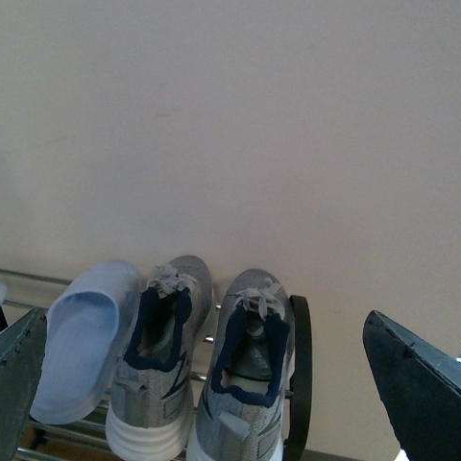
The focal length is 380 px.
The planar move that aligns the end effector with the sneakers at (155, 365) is 2.5 cm left and 19.5 cm down.
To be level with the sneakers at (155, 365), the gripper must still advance 15.5 cm.
